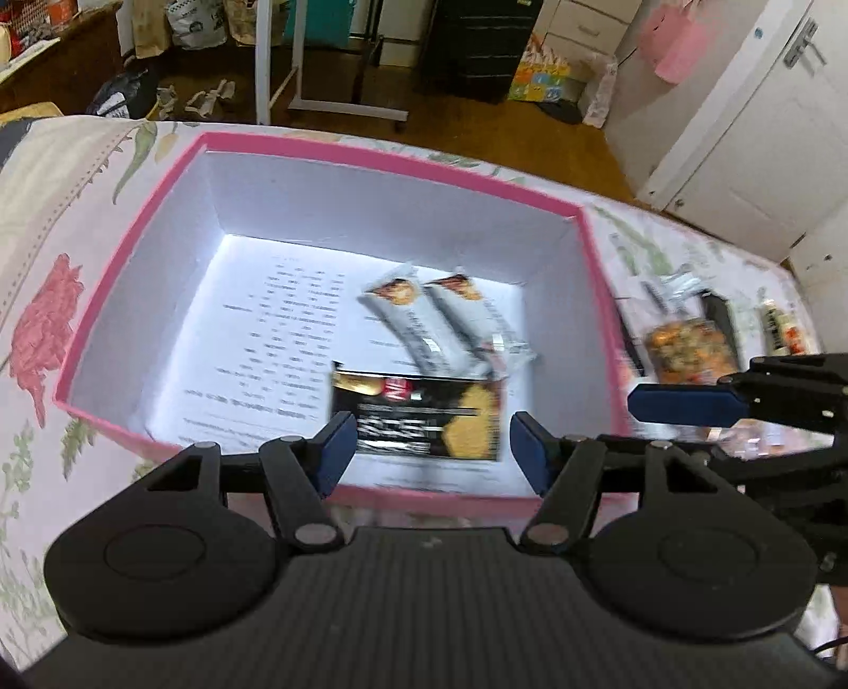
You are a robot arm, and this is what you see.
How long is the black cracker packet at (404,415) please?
12.0 centimetres
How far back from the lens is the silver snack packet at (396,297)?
29.2 centimetres
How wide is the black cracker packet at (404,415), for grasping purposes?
5.6 centimetres
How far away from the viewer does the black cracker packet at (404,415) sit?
26.7 centimetres
